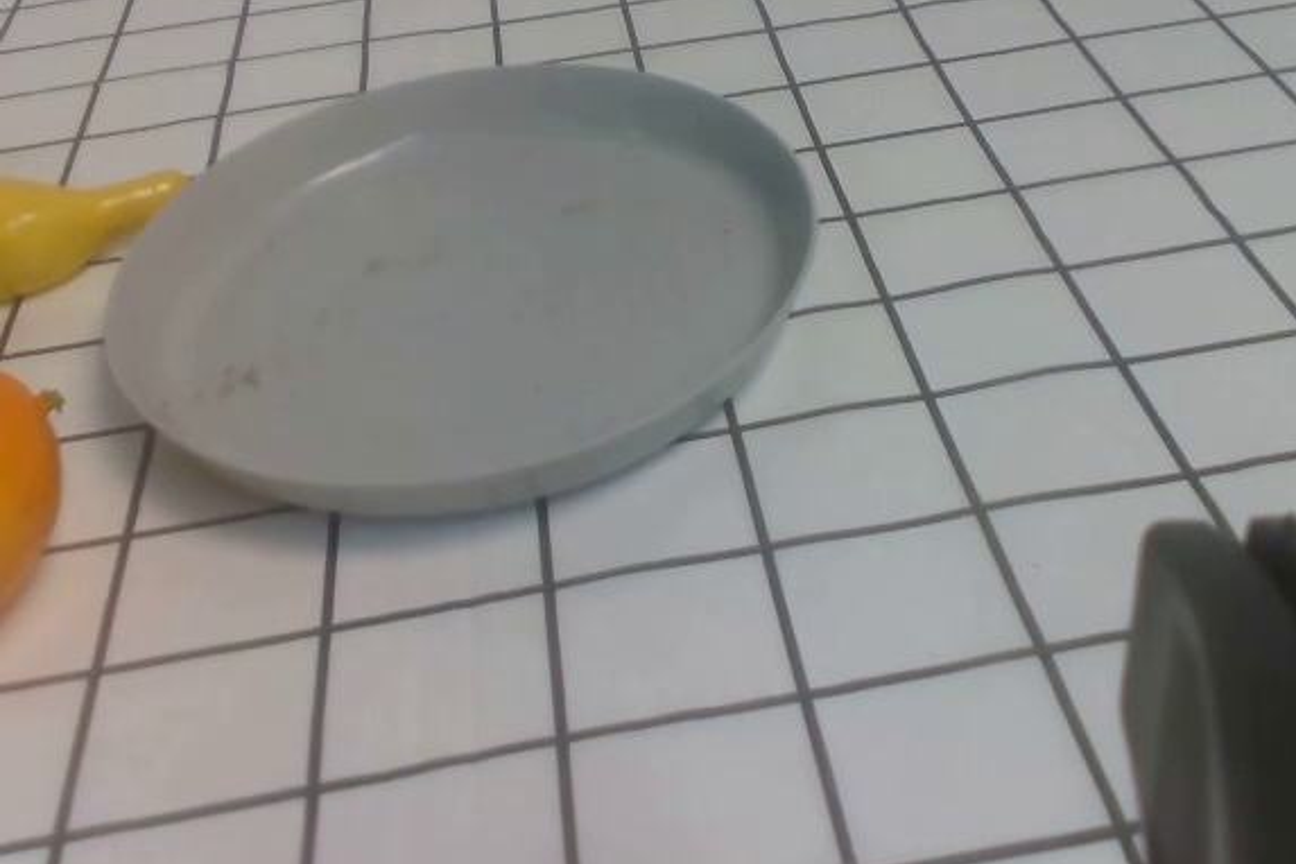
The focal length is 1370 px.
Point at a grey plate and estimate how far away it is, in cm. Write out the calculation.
Position in the image: (464, 277)
Edges: (113, 377), (812, 210)
Apparent size = √((812 - 113)² + (377 - 210)²) = 719 px
True size ≈ 19.4 cm
Depth = focal length × true size / apparent size = 1370 × 19.4 / 719 = 37.0 cm
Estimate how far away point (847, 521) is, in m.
0.325
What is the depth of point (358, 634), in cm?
30.8
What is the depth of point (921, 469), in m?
0.337
